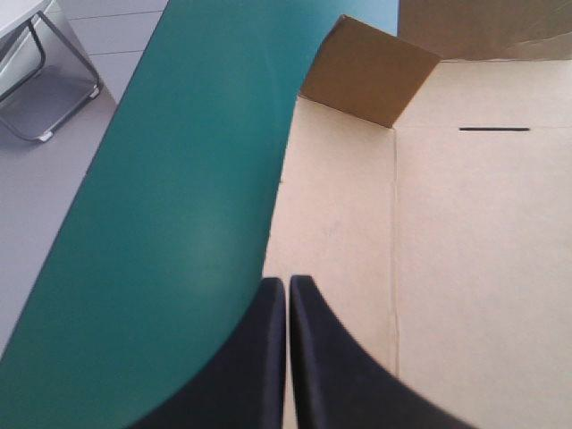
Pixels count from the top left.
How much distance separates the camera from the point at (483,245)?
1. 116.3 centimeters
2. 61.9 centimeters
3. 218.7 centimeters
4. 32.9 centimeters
4
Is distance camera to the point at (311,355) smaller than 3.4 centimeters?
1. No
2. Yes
1
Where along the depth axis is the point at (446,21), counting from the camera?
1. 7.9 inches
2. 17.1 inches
2
